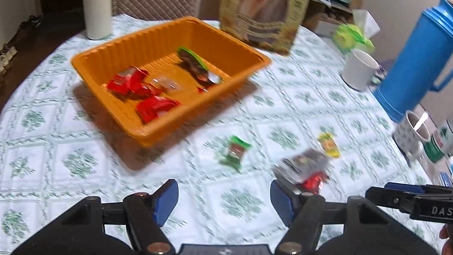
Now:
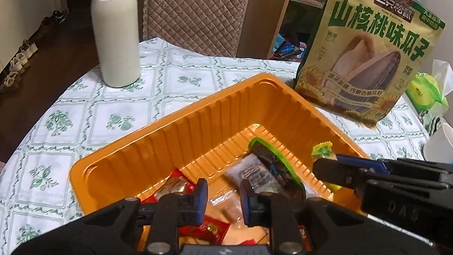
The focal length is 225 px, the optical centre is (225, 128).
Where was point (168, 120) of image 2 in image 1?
[127, 36]
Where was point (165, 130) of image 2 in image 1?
[125, 41]
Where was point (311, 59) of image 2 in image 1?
[222, 7]
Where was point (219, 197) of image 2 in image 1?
[156, 79]
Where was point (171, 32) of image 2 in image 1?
hidden
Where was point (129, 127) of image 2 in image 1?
hidden
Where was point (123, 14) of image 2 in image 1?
out of view
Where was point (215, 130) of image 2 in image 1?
[156, 47]
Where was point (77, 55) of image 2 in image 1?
hidden
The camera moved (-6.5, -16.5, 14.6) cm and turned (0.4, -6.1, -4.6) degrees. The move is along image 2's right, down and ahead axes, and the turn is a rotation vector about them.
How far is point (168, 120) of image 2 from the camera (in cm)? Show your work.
Same point in image 1: (127, 36)
Lens distortion: too large to triangulate
Depth by eye: about 22.0 cm
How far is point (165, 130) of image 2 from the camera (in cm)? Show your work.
Same point in image 1: (125, 41)
Lens distortion: too large to triangulate
Depth by eye: about 21.8 cm
